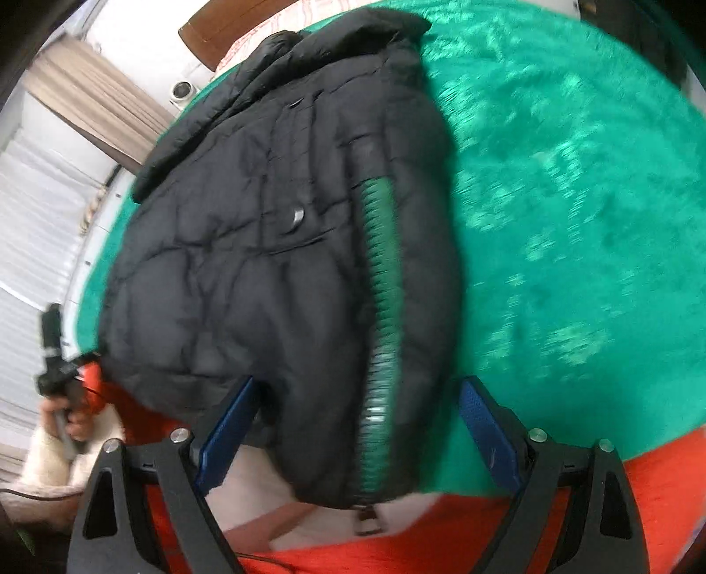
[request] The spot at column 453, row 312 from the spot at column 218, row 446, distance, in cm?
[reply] 9.6 centimeters
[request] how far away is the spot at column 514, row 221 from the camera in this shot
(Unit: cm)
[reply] 12.2 centimeters
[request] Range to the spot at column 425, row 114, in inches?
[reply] 4.9 inches
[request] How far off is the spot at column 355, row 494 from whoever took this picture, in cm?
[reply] 8.4 centimeters
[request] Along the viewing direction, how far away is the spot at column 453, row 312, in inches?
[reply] 3.9 inches
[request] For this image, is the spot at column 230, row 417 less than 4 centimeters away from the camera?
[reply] no
